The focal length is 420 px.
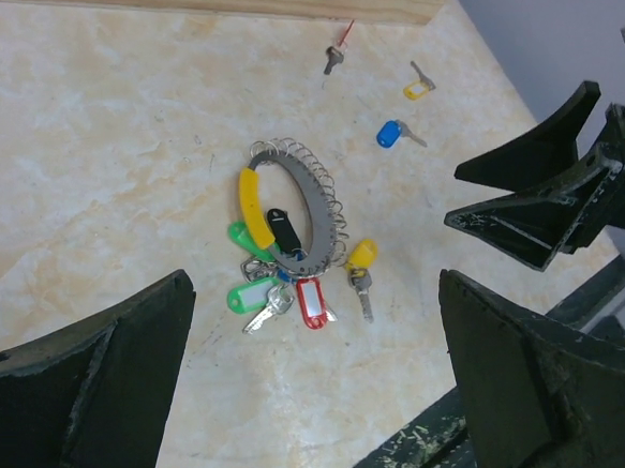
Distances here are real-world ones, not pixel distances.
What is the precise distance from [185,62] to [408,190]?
0.916ft

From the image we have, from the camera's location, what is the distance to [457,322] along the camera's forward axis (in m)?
0.131

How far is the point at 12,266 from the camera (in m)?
0.280

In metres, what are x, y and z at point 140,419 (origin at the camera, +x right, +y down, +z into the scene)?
(-0.044, 0.047, 0.106)

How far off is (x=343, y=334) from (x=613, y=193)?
23.1 cm

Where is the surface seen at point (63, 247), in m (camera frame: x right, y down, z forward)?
(-0.178, 0.010, 0.299)

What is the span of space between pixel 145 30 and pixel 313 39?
0.206m

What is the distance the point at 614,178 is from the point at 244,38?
0.385 meters

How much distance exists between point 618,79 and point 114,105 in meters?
0.741

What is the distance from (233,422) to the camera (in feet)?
1.006

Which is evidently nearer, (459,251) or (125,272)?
(125,272)

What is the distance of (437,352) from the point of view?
1.370 ft

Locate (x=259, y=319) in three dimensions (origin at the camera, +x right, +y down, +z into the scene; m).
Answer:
(-0.043, 0.070, 0.345)

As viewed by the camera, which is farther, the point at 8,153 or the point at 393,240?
the point at 393,240

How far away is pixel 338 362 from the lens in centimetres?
36.4

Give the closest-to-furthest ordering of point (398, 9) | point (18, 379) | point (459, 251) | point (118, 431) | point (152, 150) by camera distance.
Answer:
1. point (18, 379)
2. point (118, 431)
3. point (152, 150)
4. point (459, 251)
5. point (398, 9)

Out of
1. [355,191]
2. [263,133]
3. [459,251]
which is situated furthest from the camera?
[459,251]

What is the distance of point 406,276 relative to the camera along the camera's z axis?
43.8 cm

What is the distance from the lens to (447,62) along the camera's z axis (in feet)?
2.132

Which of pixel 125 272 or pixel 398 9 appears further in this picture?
pixel 398 9

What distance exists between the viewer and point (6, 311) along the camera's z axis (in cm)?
26.9

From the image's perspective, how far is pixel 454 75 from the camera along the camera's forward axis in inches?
25.29

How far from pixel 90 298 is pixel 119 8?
0.287 meters
